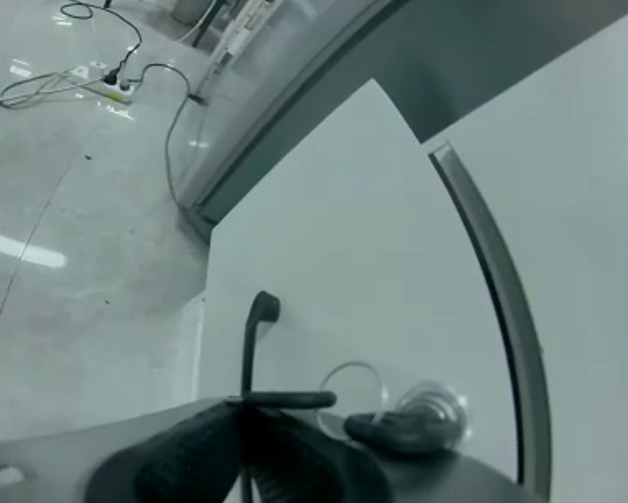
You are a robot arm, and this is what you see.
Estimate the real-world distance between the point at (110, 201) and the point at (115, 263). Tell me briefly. Around 14.4 centimetres, point to point.
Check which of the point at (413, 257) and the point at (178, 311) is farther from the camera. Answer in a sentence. It's the point at (178, 311).
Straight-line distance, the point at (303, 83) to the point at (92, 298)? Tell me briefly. About 47.3 centimetres, straight-line.
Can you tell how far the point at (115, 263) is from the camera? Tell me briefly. Somewhere near 36.1 centimetres.
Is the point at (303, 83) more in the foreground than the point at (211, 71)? Yes
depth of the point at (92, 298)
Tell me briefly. Roughly 30.6 centimetres from the viewpoint.
